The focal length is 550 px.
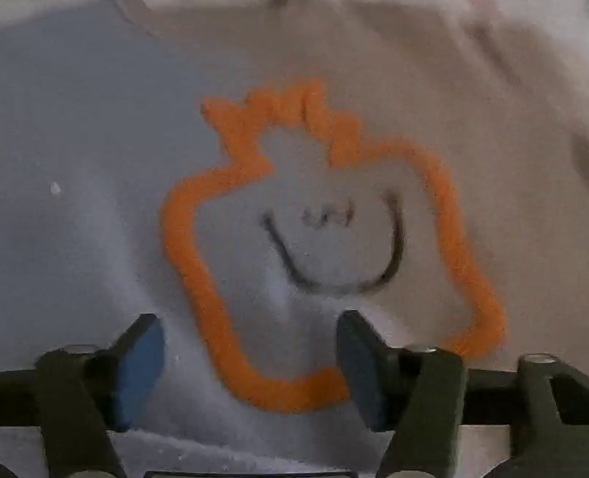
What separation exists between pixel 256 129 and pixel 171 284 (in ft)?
0.325

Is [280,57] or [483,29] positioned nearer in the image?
[280,57]

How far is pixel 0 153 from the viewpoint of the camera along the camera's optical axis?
0.226 meters

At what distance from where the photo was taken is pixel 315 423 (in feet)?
0.614

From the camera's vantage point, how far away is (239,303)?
0.211 m

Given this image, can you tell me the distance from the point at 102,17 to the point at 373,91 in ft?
0.577

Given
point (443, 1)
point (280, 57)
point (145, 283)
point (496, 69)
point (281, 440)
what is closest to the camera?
point (281, 440)

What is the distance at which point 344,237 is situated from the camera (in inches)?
9.45

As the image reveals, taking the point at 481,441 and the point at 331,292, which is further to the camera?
the point at 331,292

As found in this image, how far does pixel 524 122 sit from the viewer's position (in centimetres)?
31.9

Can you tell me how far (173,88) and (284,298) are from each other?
135 mm

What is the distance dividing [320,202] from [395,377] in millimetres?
154

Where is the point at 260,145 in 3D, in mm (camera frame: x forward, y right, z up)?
(264, -17, 46)

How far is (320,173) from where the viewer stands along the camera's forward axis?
0.259m

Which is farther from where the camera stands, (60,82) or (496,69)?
(496,69)

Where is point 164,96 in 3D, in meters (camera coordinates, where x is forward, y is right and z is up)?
(0.273, -0.068, 0.074)

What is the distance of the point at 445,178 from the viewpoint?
0.896ft

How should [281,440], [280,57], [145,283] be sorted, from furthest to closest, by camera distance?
[280,57] → [145,283] → [281,440]

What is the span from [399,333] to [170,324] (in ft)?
0.296

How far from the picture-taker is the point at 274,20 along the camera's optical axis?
338mm

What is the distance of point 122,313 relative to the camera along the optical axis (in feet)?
0.652

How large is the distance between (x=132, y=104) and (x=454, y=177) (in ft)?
0.557

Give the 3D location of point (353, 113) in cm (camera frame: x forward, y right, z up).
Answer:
(29.1, 3.2, 6.8)
